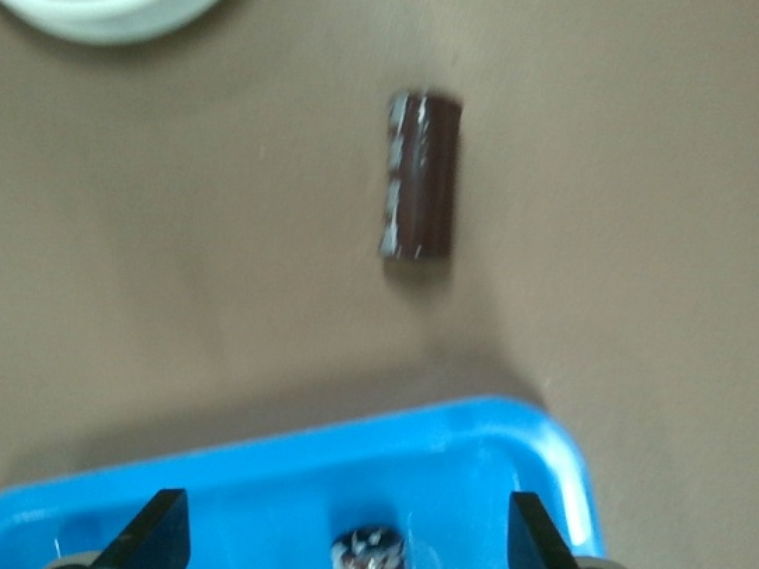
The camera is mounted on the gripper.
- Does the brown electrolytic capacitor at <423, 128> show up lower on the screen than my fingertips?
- No.
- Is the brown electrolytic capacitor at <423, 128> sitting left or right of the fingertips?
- Pretty sure it's right.
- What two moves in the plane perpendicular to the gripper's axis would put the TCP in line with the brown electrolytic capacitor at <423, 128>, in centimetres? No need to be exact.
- The in-plane displacement from the gripper axis to the brown electrolytic capacitor at <423, 128> amounts to 3 cm to the right and 13 cm up.
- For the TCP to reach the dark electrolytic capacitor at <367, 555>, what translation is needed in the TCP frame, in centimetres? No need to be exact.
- It's 0 cm to the right, 3 cm down and 4 cm forward.
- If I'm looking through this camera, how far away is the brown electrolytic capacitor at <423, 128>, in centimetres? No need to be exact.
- Around 20 cm.
